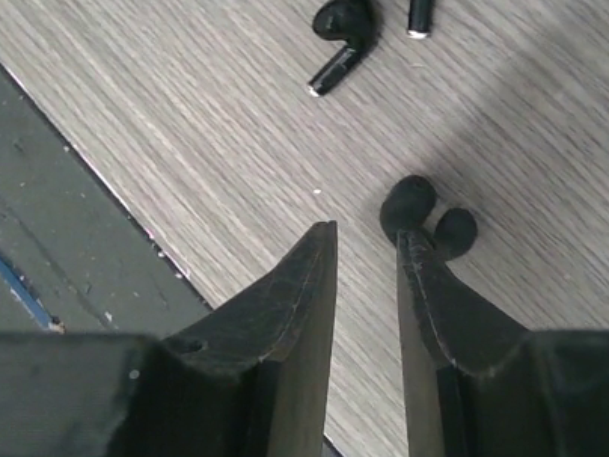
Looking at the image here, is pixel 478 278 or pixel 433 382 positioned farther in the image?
pixel 478 278

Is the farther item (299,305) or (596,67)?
(596,67)

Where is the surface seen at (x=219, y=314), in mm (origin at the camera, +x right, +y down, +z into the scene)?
(-13, 13, 93)

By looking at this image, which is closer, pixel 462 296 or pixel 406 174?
pixel 462 296

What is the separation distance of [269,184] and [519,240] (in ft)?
0.253

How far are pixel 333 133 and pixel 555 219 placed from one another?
0.067 meters

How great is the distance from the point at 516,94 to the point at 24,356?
0.138 meters

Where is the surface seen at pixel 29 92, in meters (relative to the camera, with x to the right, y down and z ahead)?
(-0.098, -0.049, 0.220)

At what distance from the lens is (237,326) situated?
87 mm

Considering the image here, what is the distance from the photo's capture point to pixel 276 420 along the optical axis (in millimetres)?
65

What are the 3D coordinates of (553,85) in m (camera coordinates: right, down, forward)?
(0.064, -0.036, 0.142)

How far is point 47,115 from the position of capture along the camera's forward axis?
0.219 metres

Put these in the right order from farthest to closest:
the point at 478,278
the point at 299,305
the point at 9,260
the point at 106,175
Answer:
the point at 9,260 → the point at 106,175 → the point at 478,278 → the point at 299,305

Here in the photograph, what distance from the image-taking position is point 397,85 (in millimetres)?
160

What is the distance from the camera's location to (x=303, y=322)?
0.292ft

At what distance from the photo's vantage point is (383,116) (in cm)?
16.4

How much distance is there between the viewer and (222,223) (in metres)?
0.196

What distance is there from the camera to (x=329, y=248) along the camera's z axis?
0.436 ft

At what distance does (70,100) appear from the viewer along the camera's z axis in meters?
0.213

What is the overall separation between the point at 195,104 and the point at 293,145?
1.44 inches

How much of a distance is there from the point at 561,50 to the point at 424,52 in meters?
0.036

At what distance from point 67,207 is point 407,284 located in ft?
0.518

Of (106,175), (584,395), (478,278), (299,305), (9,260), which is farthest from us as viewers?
(9,260)
